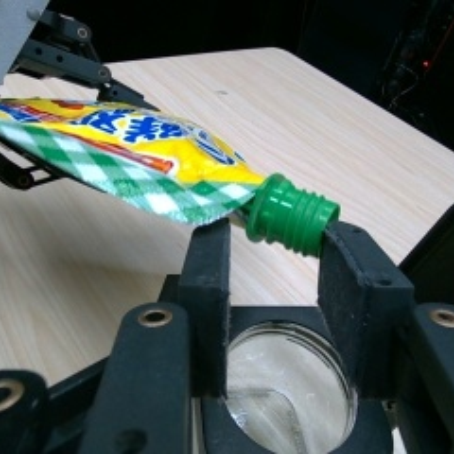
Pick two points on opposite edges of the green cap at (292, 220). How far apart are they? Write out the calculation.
True size ≈ 1.9 cm
Endpoints: (253, 200), (321, 235)
Size in pixels = √((321 - 253)² + (235 - 200)²) = 76 px
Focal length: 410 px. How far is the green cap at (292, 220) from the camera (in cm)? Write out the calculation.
Distance from the camera = focal length · true size / size in pixels = 410 · 1.9 / 76 = 10.2 cm
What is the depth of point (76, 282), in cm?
27.4
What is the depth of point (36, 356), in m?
0.233
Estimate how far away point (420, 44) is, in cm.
179.1
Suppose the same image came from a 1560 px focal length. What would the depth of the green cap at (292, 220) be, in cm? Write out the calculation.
Distance from the camera = focal length · true size / size in pixels = 1560 · 1.9 / 76 = 39.0 cm
